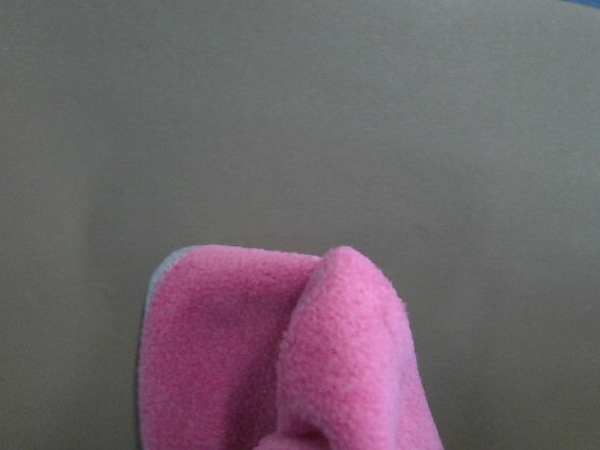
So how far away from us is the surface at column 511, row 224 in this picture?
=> about 0.211 m
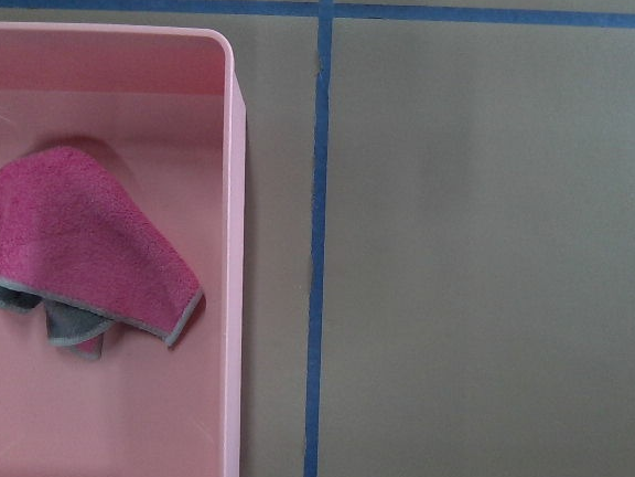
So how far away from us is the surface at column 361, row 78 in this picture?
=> about 0.377 m
